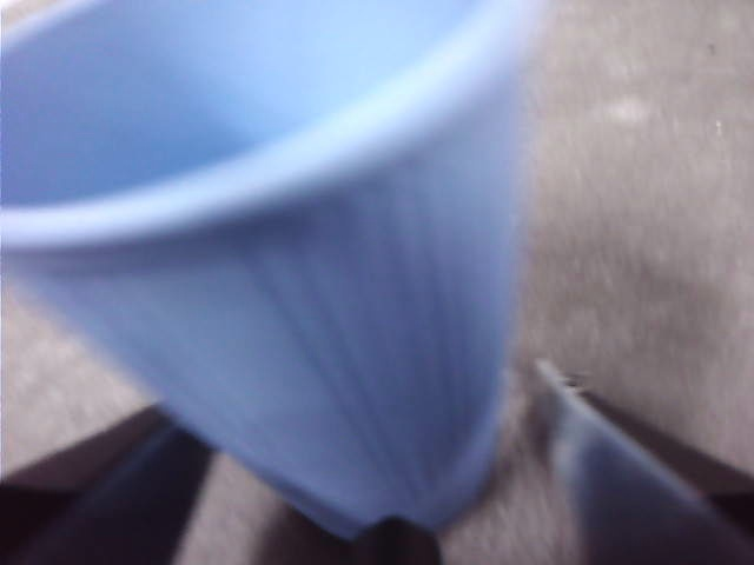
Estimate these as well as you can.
Q1. Is the cup to your left, gripper-wise? (Y/N)
A1. Y

Q2. Determine the vertical component, in the gripper camera image, of the cup's offset from the gripper's pointing line.
A2. About 0.060 m up.

